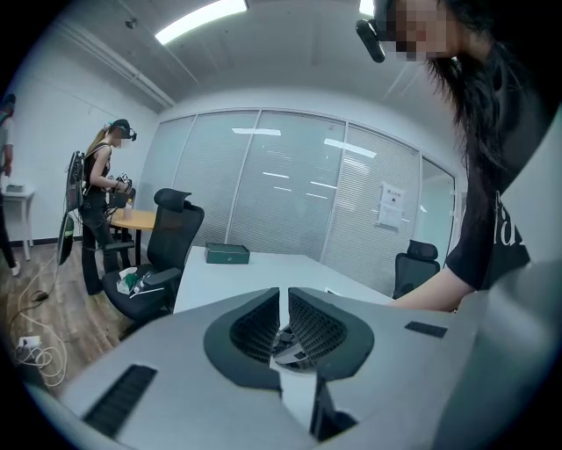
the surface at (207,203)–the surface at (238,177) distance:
0.50 m
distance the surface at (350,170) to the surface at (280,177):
0.78 m
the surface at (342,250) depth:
1.32 m
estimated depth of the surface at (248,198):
1.43 m
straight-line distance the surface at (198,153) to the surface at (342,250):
2.16 m
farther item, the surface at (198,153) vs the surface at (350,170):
the surface at (198,153)
